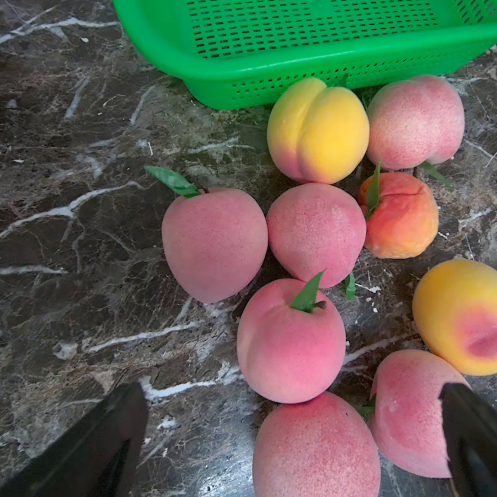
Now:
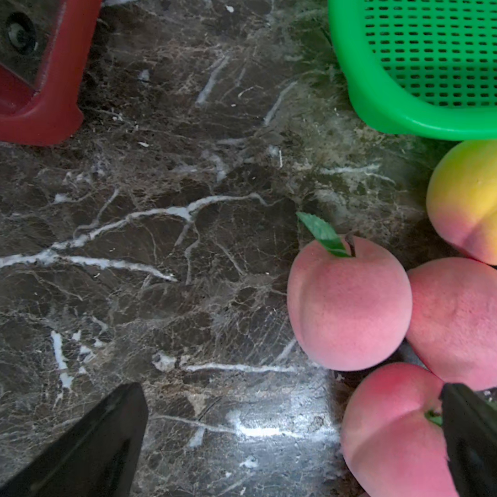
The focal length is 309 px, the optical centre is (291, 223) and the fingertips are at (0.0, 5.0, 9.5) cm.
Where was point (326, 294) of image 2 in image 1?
[179, 223]
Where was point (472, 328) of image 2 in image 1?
[308, 224]
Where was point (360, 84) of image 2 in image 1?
[163, 64]
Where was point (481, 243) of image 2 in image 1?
[307, 167]
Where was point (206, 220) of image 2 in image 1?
[89, 213]
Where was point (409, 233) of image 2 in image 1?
[274, 186]
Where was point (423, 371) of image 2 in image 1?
[289, 278]
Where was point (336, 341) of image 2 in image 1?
[195, 259]
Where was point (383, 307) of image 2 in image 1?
[226, 221]
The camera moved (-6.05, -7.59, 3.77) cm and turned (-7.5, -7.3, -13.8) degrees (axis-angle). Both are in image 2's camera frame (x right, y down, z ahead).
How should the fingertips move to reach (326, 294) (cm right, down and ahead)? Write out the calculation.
Same point in image 1: (179, 223)
Lens distortion: small
Corrected for the turn = (179, 223) rotated by (7.5, 7.3, 13.8) degrees = (228, 162)
Disparity in y = 162 − 294 = -132 px
Pixels from centre = 162 − 223 = -61 px
Depth = (focal length × move down − pixels from centre × move ahead) / disparity = (309 × (-7.59) − (-61) × 3.77) / (-132) = (-2345.31 − (-229.97)) / (-132) = -2115.34 / (-132) = 16.0 cm
Right of the camera ≈ 1.8 cm
Down from the camera ≈ 3.5 cm
Offset = (right, down, depth) − fingertips = (1.8, 3.5, 16.0) − (0.0, 5.0, 9.5) = (1.8, -1.5, 6.5) cm
Would closing now pinch that exact spot? no
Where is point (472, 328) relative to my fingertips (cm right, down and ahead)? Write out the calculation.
Same point in image 1: (308, 224)
Lens distortion: small
Corrected for the turn = (308, 224) rotated by (7.5, 7.3, 13.8) degrees = (352, 192)
Disparity in y = 192 − 328 = -136 px
Pixels from centre = 192 − 223 = -31 px
Depth = (focal length × move down − pixels from centre × move ahead) / disparity = (309 × (-7.59) − (-31) × 3.77) / (-136) = (-2345.31 − (-116.87)) / (-136) = -2228.44 / (-136) = 16.4 cm
Right of the camera ≈ 9.7 cm
Down from the camera ≈ 5.3 cm
Offset = (right, down, depth) − fingertips = (9.7, 5.3, 16.4) − (0.0, 5.0, 9.5) = (9.7, 0.3, 6.9) cm
Would closing now pinch that exact spot? no
